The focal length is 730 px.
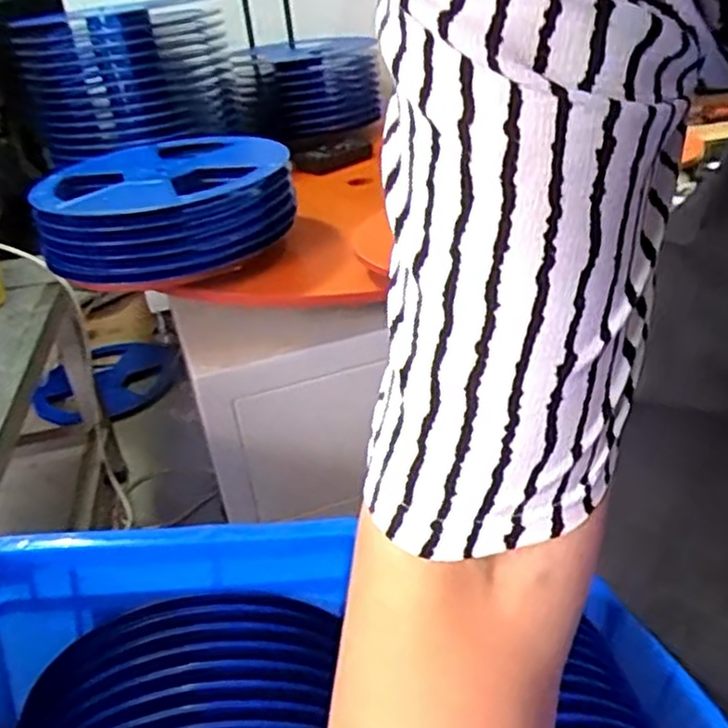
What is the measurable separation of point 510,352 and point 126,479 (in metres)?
1.314

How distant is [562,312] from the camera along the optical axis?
0.204m

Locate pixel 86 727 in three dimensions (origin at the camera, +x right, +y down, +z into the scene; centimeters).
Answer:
(-19.5, 25.6, 51.2)

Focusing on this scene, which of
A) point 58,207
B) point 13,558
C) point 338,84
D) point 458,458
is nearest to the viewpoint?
point 458,458

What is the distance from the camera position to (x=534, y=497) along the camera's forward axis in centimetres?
22.6

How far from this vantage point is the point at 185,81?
127.6cm

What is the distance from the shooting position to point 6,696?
1.890 feet

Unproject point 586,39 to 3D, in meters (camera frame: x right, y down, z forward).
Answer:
(0.056, -0.082, 0.183)

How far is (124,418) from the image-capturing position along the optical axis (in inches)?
61.33

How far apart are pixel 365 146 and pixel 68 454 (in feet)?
2.596

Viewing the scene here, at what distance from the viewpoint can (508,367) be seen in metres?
0.208

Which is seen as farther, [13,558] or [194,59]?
[194,59]

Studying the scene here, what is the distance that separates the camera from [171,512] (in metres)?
1.394

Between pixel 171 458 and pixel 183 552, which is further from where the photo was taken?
pixel 171 458

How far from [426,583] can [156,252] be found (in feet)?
2.320

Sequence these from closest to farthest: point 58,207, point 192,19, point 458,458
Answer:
point 458,458 < point 58,207 < point 192,19

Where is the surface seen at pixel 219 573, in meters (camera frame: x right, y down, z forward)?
(-0.116, 0.167, 0.581)

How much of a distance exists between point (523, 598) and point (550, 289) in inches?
4.13

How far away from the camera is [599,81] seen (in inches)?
7.38

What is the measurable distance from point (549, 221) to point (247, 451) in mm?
810

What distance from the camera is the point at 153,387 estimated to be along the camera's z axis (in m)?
1.684

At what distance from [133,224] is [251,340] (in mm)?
202

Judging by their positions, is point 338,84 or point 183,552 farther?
point 338,84
